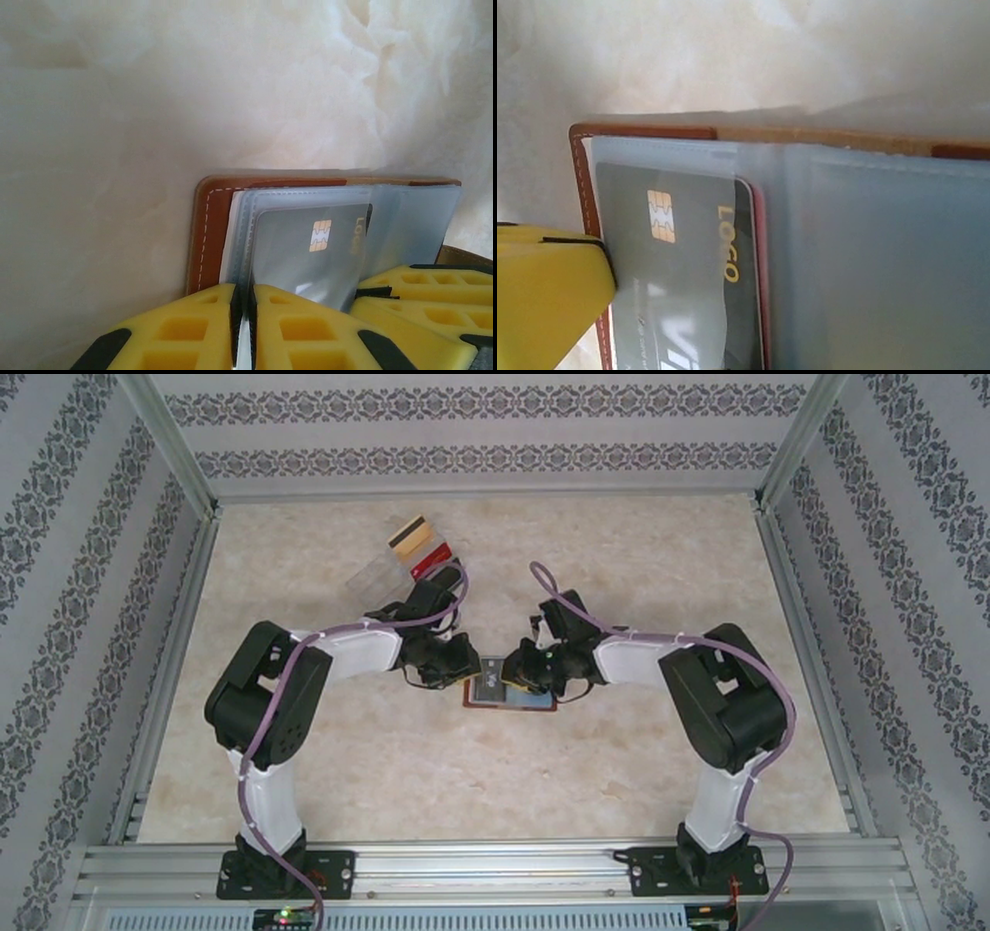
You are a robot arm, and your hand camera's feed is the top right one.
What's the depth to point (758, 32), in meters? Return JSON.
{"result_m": 0.082}
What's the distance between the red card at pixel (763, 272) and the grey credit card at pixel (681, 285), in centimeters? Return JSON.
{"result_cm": 2.8}
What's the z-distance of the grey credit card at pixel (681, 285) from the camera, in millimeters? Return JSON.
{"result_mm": 111}
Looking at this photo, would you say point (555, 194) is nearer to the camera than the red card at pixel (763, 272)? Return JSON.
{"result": false}
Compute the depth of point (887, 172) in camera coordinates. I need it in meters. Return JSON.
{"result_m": 0.069}
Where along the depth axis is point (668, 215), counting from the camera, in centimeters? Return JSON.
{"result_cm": 10.9}
